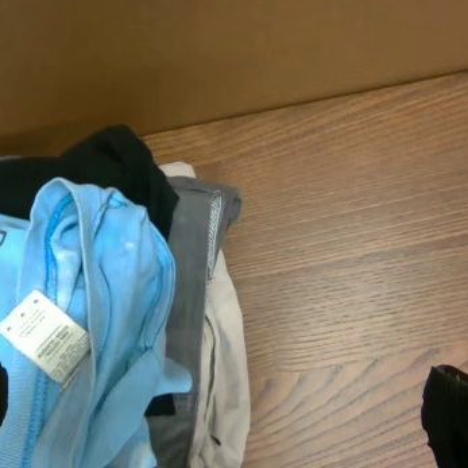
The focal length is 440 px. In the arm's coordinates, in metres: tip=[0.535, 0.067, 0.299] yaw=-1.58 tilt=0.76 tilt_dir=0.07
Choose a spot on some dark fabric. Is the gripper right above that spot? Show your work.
Dark fabric: pixel (105, 162)
Going straight down, the gripper lands at: (238, 367)
Gap right in the picture ≈ -0.089 m
Gap up in the picture ≈ 0.135 m
Picture right, in the arm's axes = (cos(yaw), sin(yaw)) = (cos(-1.58), sin(-1.58)) = (-0.009, -1.000)
Picture up, in the arm's axes = (-sin(yaw), cos(yaw)) = (1.000, -0.009)
Move = gap right × picture right + gap up × picture up = -0.089 × (-0.009, -1.000) + 0.135 × (1.000, -0.009) = (0.136, 0.088) m
Target = tip + move = (0.535, 0.067) + (0.136, 0.088) = (0.671, 0.155) m
Length of the move = √(0.136² + 0.088²) = 0.162 m
Lined up (within 0.02 m)? 0.162 ≥ 0.02, so no
